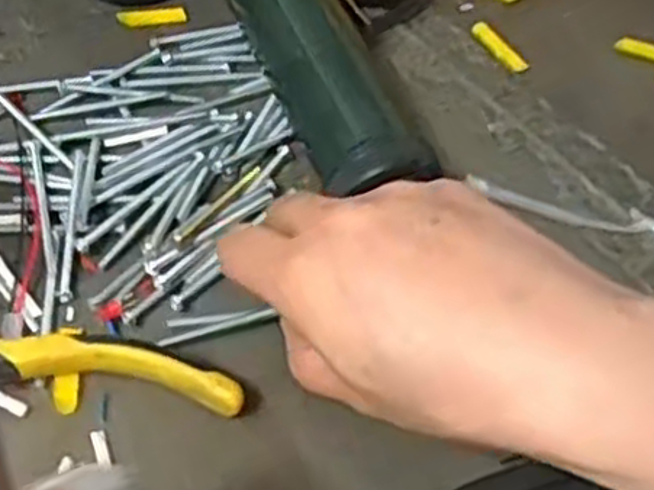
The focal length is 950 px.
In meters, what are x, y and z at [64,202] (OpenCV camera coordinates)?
(-0.100, -0.016, 0.354)

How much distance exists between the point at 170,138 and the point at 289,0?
7.4 cm

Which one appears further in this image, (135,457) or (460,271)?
(135,457)

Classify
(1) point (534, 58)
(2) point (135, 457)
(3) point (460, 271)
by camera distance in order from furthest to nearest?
(1) point (534, 58), (2) point (135, 457), (3) point (460, 271)

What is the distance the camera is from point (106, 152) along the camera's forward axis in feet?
1.22

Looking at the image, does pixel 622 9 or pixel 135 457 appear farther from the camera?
pixel 622 9

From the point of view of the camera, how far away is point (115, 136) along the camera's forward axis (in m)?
0.38

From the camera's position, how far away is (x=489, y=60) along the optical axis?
45.5cm

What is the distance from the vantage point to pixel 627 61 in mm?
477

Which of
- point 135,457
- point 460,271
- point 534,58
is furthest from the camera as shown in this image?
point 534,58

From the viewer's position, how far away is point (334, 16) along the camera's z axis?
394 mm

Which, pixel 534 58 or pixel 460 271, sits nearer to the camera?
pixel 460 271

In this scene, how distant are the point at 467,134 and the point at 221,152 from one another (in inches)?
4.23

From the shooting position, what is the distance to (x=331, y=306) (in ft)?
0.93

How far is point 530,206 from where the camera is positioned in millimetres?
409

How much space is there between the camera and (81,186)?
13.85 inches

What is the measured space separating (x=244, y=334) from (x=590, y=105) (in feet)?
0.66

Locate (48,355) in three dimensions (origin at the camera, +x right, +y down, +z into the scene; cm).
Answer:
(-9.0, 3.7, 30.2)

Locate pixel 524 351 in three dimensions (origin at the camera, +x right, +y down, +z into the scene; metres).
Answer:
(0.047, 0.026, 0.266)

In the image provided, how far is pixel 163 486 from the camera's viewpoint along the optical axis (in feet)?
1.02

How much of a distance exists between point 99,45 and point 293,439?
0.19 metres

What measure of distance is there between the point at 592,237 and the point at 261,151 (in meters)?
0.13

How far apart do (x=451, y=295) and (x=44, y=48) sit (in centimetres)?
21.9
